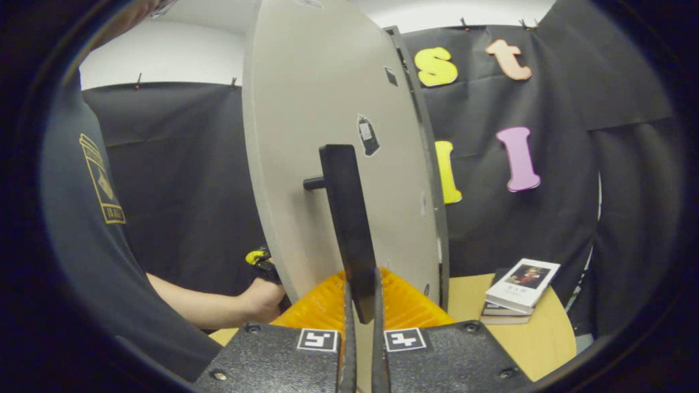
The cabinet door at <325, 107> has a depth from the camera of 17 cm.
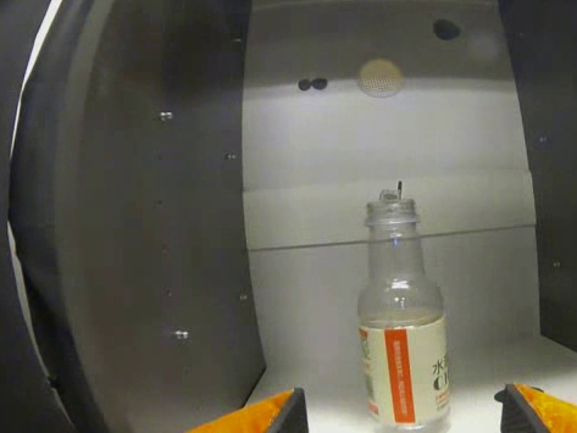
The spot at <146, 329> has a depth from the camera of 21 cm.
